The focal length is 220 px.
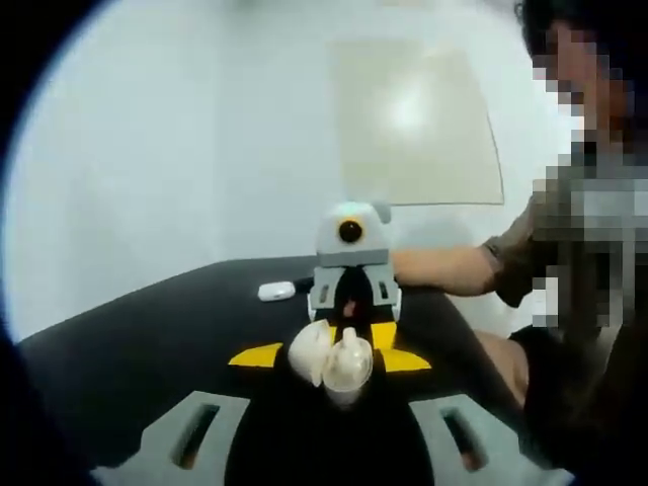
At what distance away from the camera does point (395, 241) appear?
26.84 inches

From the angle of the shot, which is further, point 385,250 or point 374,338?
point 385,250

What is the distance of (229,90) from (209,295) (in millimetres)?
860

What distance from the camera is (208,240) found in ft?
2.322

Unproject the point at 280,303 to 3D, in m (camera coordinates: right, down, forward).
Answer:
(-0.074, 0.081, 0.309)

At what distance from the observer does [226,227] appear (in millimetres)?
774

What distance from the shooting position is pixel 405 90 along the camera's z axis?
569 millimetres

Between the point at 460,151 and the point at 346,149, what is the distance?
1.297 feet

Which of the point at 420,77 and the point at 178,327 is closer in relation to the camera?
the point at 178,327

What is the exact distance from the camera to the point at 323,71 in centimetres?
60.2

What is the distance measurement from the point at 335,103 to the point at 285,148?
242 mm

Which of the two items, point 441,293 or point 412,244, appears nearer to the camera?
point 441,293

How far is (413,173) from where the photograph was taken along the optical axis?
63.0 centimetres

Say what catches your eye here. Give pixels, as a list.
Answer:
- black table (132,344)

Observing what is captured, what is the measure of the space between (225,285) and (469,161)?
815mm

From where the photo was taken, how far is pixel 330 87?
61.4cm

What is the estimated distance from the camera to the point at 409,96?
1.876 feet

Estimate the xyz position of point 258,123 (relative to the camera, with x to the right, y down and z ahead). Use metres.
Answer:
(-0.272, -0.477, 0.680)
